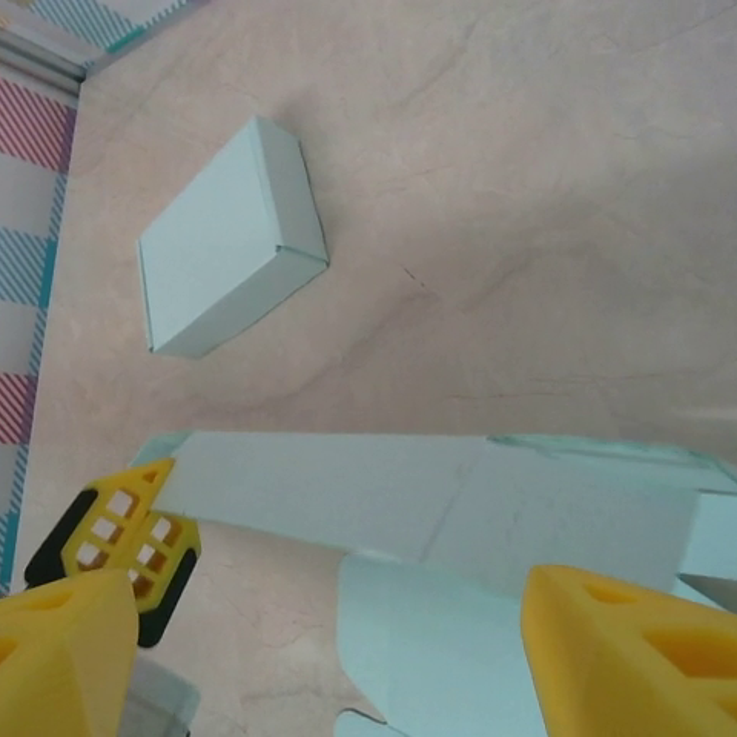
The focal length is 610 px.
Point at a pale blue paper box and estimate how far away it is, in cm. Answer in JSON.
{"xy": [237, 244], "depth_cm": 38.4}
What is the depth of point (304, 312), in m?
0.394
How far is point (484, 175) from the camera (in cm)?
31.1
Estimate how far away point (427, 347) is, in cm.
32.4
